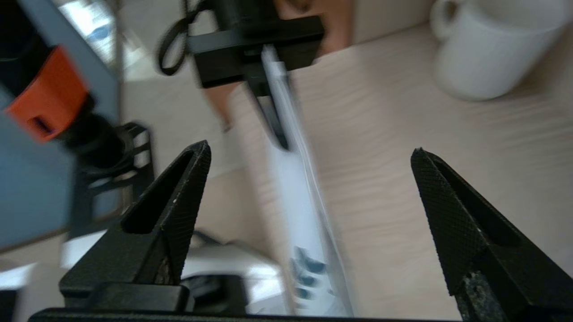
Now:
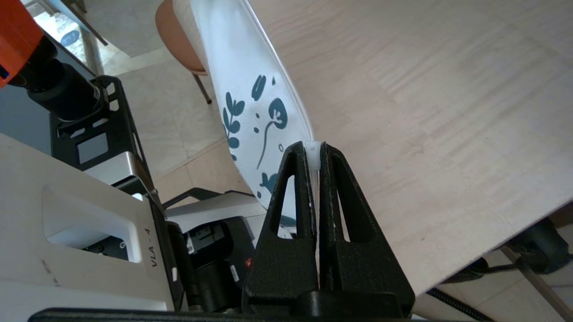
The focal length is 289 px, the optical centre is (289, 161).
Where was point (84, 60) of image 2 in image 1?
[107, 60]
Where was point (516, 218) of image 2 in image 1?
out of view
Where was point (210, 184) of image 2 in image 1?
[211, 217]
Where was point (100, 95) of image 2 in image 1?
[129, 148]
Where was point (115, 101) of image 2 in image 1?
[144, 152]
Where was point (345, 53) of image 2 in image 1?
[409, 235]
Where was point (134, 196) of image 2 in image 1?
hidden
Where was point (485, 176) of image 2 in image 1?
out of view
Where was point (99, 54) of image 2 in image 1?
[124, 55]
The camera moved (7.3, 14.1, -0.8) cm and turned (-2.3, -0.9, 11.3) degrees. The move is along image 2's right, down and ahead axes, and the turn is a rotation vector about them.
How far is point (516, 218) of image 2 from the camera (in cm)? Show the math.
Same point in image 1: out of view, so can't triangulate
Estimated depth ≈ 17.9 cm
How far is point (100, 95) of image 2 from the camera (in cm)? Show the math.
Same point in image 1: (129, 148)
Lens distortion: small
With the camera's turn undone = (129, 148) rotated by (2.3, 0.9, -11.3) degrees = (134, 168)
Parallax in y = 168 - 95 = 73 px
Pixels from centre = 168 - 161 = 7 px
Depth = (focal length · move down - pixels from centre · move ahead) / parallax = (289 · 14.1 - 7 · (-0.8)) / 73 = (4074.9 - (-5.6)) / 73 = 4080.5 / 73 = 55.9 cm
